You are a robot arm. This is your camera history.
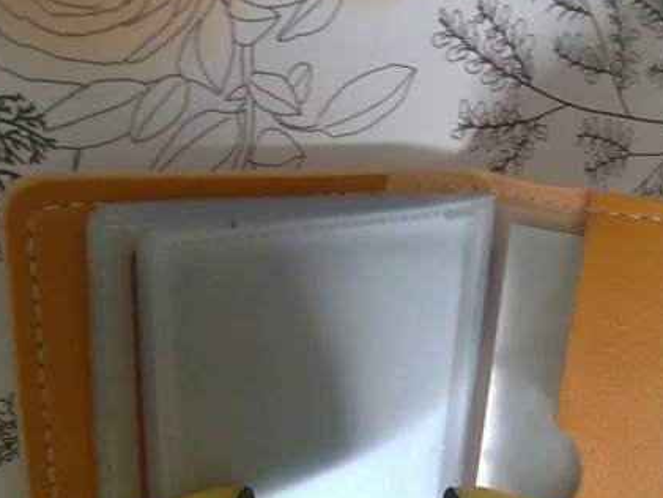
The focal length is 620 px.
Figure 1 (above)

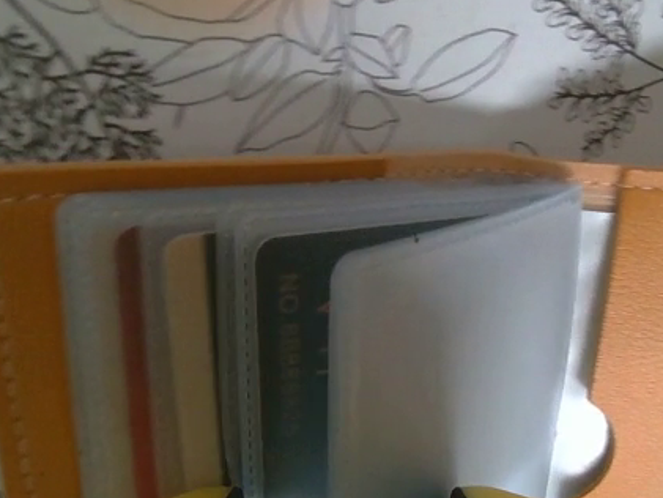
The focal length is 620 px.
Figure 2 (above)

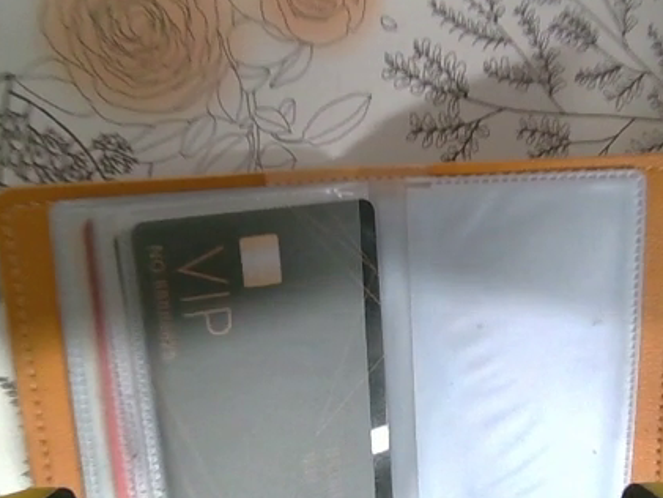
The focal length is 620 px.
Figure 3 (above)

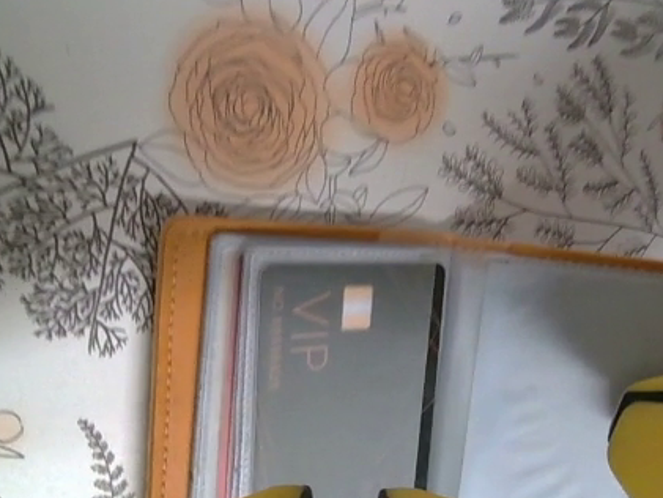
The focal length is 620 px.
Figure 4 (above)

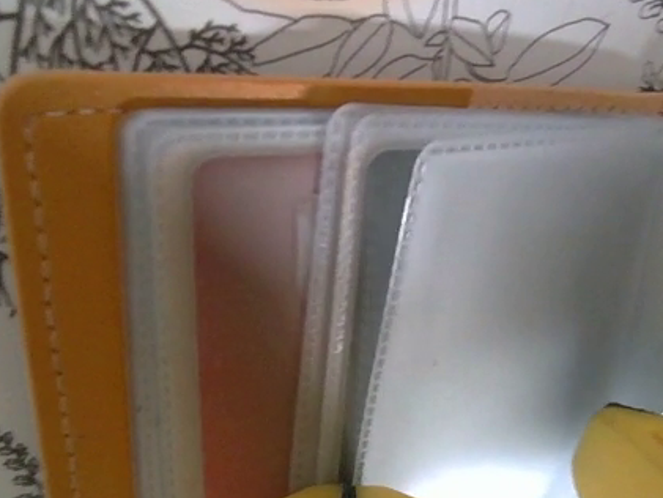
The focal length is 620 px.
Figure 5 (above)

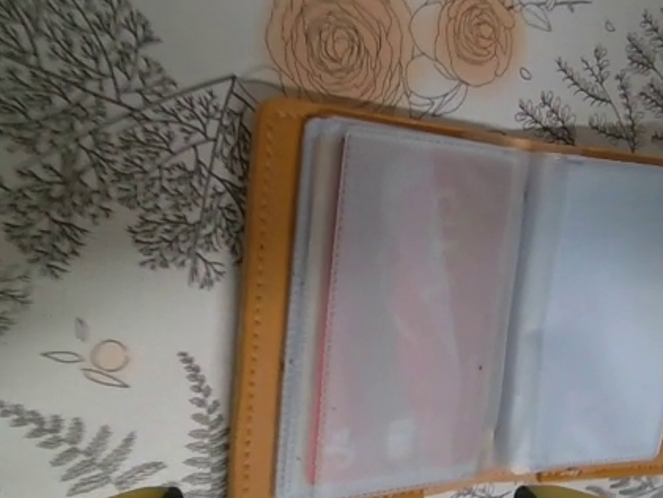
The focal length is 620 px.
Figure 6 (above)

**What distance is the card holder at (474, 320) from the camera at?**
approximately 16.7 cm

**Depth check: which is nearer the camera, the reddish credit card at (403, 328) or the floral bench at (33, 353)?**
the floral bench

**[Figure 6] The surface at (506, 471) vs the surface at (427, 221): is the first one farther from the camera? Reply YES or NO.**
YES

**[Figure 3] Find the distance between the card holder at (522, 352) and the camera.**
approximately 14.7 cm

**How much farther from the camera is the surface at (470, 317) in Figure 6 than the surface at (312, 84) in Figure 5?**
8.8 cm

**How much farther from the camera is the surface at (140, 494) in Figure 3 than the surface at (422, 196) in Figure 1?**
2.8 cm

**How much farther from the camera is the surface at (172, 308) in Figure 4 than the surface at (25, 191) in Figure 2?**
6.1 cm

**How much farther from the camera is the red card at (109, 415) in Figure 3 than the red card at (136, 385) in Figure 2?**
4.9 cm

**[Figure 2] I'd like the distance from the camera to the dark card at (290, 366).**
approximately 8.3 cm

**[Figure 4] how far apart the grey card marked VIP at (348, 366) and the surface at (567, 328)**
approximately 7.1 cm

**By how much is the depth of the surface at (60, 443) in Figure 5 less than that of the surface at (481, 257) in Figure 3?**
6.7 cm

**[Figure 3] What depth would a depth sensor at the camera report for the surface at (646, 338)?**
approximately 14.1 cm

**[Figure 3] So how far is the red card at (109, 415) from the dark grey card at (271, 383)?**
approximately 3.6 cm

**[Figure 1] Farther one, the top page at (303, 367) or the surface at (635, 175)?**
the surface at (635, 175)

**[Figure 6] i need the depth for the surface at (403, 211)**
approximately 15.3 cm

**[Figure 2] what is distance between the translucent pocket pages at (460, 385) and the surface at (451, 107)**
approximately 4.5 cm

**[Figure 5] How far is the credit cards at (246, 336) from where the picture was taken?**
approximately 8.0 cm

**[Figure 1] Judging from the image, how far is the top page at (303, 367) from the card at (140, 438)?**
approximately 2.6 cm

